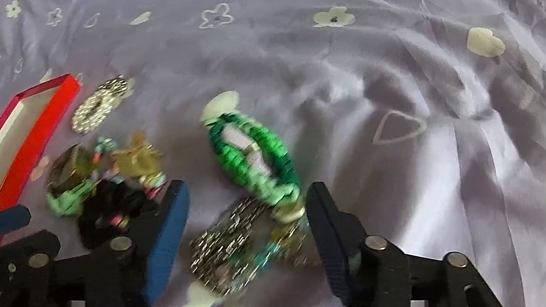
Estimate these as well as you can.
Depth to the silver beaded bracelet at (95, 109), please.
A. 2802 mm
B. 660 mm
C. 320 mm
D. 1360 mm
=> C
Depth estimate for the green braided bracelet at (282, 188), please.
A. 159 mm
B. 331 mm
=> A
